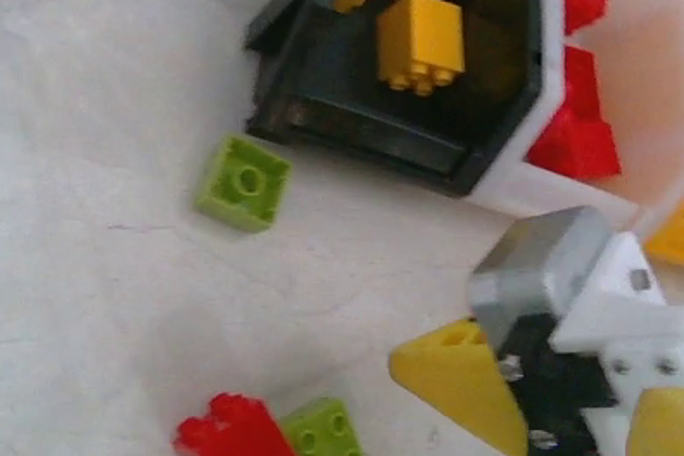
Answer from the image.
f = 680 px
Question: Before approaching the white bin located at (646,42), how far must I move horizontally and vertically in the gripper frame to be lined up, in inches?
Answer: Right by 8.2 inches, then down by 1.4 inches.

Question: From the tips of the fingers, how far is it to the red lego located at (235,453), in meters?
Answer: Around 0.176 meters.

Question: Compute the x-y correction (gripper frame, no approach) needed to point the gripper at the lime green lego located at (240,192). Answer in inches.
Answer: Left by 1.0 inches, then down by 2.5 inches.

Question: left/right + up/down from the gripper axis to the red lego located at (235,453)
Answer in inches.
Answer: Left by 0.9 inches, then down by 5.3 inches.

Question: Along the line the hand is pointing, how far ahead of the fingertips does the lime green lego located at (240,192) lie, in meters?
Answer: Around 0.189 meters.

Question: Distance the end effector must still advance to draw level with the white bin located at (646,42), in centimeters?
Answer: Around 32.7 centimeters.

